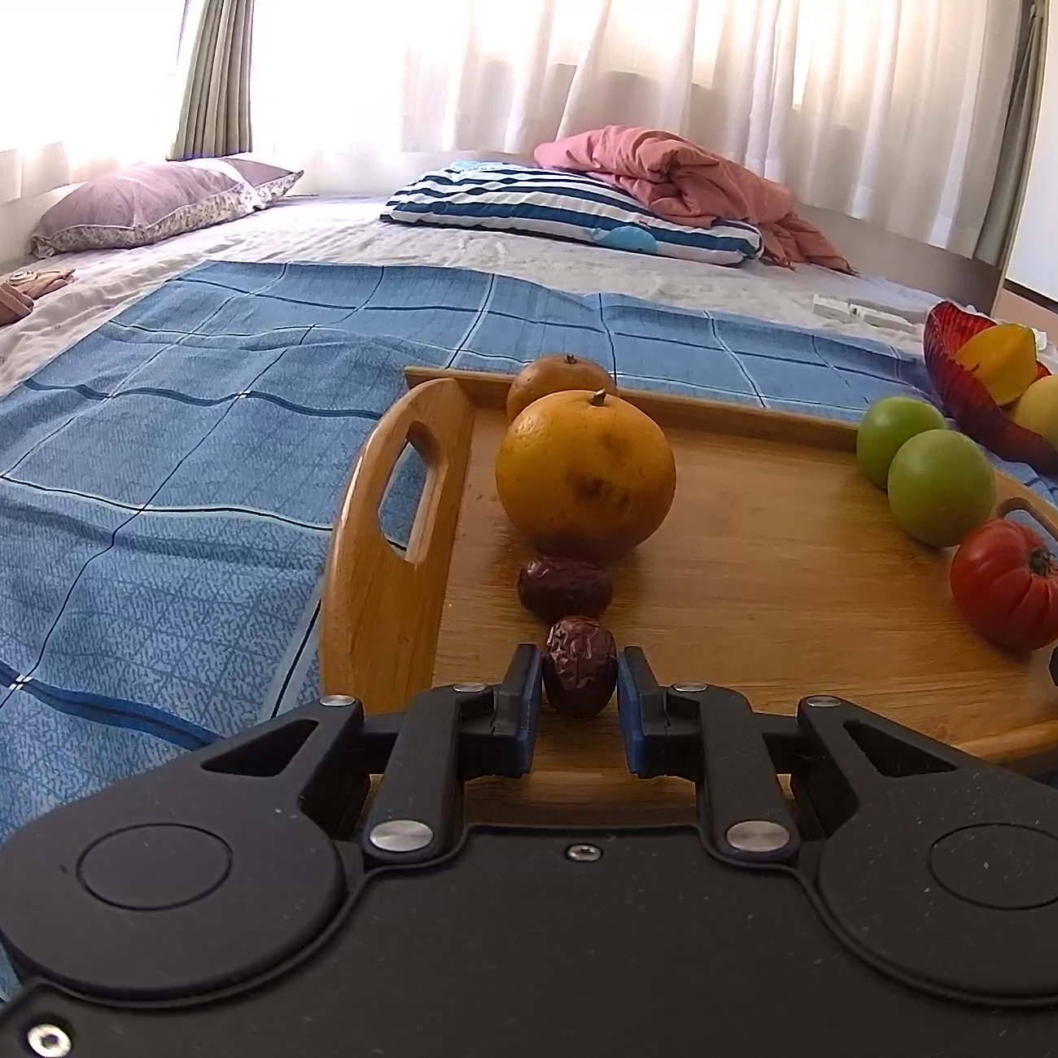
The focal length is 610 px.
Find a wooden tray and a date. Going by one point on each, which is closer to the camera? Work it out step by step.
Wooden tray: at (766, 570), depth ≈ 24.8 cm
Date: at (579, 666), depth ≈ 15.3 cm
Comparison: 15.3 < 24.8
Closer: date
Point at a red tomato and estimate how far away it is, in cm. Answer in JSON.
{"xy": [1014, 585], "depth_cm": 20.7}
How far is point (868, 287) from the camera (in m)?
1.191
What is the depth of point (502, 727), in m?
0.096
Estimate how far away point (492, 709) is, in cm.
10.2
